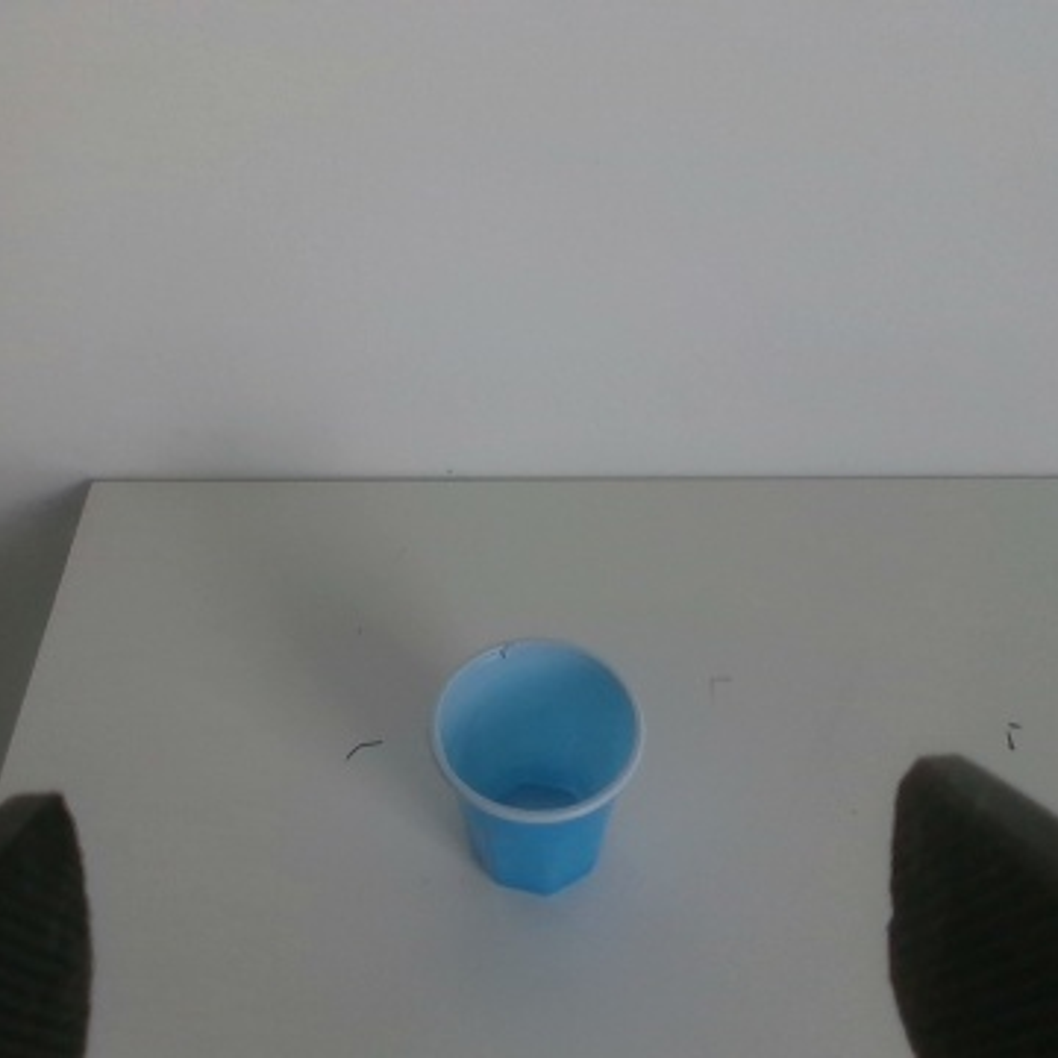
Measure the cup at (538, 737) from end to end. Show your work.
Real size ≈ 9.0 cm
Edges: (503, 644), (590, 872)
Apparent size = √((590 − 503)² + (872 − 644)²) = 244 px
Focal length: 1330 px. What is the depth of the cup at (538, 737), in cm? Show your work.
Distance from the camera = focal length × real size / apparent size = 1330 × 9.0 / 244 = 49.1 cm
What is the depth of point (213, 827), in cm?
51.7
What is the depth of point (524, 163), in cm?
51.7
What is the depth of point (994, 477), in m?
0.627
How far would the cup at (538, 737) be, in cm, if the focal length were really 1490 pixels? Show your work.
Distance from the camera = focal length × real size / apparent size = 1490 × 9.0 / 244 = 55.0 cm
